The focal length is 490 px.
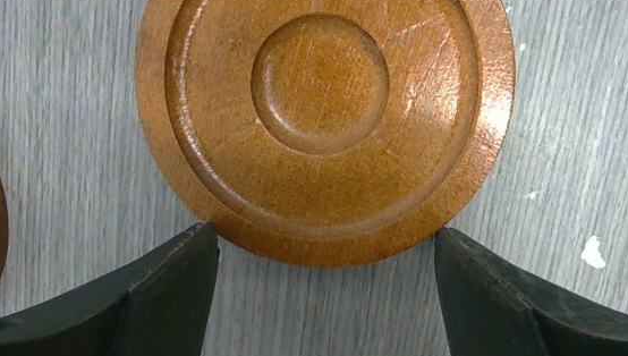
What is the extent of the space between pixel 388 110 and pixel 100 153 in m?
0.10

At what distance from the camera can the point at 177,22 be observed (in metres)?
0.14

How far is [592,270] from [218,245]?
11.7cm

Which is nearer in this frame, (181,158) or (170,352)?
(170,352)

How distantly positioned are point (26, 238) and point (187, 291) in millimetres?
85

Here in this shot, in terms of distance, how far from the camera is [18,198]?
169 millimetres

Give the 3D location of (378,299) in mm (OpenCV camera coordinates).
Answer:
(21, 40, 160)

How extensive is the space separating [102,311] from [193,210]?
0.07 metres

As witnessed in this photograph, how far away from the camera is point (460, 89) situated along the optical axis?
133mm

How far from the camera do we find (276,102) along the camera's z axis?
144 millimetres

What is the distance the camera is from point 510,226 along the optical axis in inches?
5.94

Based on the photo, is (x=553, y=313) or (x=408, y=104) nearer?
(x=553, y=313)

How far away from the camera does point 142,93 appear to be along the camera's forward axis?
143mm

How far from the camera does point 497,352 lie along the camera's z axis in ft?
0.30

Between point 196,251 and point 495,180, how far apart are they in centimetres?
9.1

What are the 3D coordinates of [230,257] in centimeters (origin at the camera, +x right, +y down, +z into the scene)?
(-2.7, 2.6, 16.4)

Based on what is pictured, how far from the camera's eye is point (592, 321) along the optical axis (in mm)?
74

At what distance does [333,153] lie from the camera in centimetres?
14.2

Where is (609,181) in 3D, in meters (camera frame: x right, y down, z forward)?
(0.090, 0.001, 0.145)

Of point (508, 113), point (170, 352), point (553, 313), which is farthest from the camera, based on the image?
point (508, 113)

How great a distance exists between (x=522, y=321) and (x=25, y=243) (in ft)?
0.53

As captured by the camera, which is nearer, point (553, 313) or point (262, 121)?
point (553, 313)

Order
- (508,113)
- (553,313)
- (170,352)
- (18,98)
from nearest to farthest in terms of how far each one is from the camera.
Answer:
(553,313), (170,352), (508,113), (18,98)
